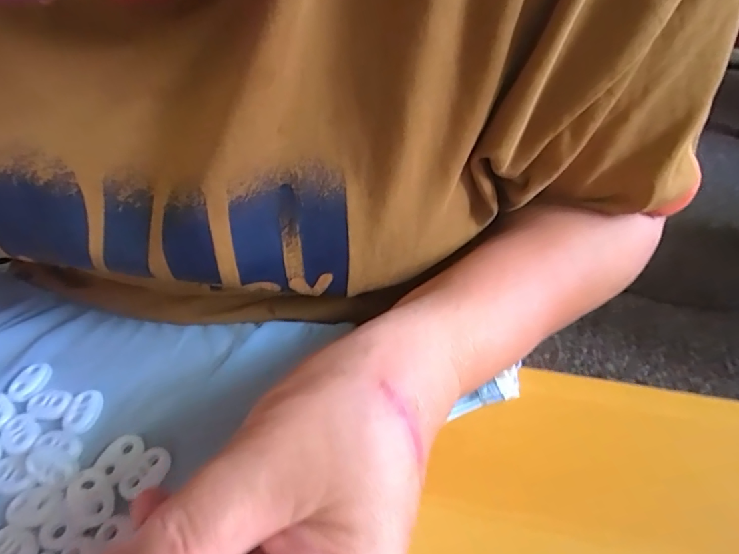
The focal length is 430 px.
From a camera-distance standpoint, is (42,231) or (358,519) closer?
(358,519)

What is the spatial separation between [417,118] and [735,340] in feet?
3.52

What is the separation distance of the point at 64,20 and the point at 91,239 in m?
0.08

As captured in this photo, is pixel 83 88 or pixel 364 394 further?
pixel 83 88

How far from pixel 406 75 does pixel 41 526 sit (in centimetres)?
21.7

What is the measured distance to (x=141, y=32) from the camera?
0.16 m

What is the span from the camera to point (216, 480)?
0.11m

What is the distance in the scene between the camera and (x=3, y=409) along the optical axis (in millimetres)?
201

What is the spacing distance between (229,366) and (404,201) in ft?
0.39

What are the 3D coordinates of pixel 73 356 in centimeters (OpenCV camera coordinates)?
(-16.4, 4.4, 22.9)

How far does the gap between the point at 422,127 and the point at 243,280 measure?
9.6cm

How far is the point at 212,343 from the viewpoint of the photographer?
22.8cm

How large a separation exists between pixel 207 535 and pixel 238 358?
0.398ft

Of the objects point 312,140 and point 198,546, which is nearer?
point 198,546

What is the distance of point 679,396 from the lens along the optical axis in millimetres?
198

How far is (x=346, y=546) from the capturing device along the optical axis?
10.4cm

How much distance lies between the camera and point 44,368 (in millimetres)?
219

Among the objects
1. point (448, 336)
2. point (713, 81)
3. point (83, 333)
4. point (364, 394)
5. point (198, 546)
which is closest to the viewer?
point (198, 546)

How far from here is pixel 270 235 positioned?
0.18m

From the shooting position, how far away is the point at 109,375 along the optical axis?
218 mm

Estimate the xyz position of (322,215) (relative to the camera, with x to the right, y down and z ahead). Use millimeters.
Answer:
(-20, -25, 173)

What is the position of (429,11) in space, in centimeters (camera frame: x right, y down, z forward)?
(1.8, -8.3, 13.5)

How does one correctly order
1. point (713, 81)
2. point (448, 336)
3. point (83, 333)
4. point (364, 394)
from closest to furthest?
point (364, 394) < point (448, 336) < point (713, 81) < point (83, 333)
